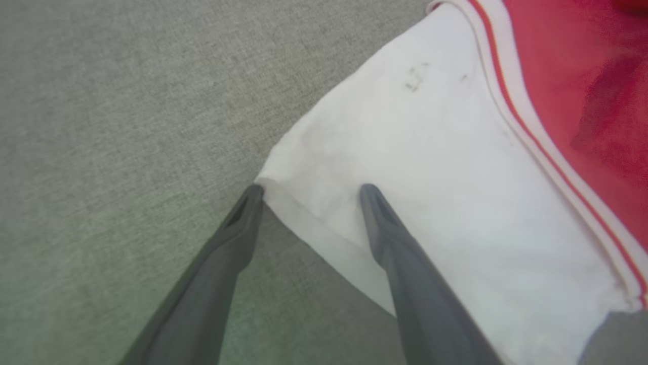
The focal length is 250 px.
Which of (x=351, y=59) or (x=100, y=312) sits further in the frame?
(x=351, y=59)

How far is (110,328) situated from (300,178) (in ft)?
0.293

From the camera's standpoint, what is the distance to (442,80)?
0.114 m

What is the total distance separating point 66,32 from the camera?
11.6 cm

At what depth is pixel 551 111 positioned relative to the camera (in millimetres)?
114

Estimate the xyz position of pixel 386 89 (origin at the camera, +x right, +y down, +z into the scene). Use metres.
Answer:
(0.029, -0.039, 0.112)

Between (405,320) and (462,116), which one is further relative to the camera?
(462,116)

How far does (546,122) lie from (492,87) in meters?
0.031

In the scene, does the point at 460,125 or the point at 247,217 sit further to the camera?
the point at 460,125

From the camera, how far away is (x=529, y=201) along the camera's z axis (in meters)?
0.105

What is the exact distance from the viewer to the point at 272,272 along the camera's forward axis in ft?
0.309

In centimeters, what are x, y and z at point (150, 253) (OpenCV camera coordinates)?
(-6.5, 3.0, 9.2)

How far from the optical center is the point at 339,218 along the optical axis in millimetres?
100

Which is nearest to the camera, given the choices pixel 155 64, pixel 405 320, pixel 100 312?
pixel 405 320

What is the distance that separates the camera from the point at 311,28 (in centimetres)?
12.1

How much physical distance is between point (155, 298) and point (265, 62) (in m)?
0.107

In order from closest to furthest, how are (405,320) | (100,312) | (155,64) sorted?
(405,320)
(100,312)
(155,64)

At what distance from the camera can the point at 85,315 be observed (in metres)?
0.086

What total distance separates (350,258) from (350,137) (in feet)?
0.164

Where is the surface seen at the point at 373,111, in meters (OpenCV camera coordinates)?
(0.023, -0.028, 0.110)

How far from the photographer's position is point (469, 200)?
105 millimetres

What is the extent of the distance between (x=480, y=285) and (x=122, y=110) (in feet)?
0.550

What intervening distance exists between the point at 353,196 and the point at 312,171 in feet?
0.065
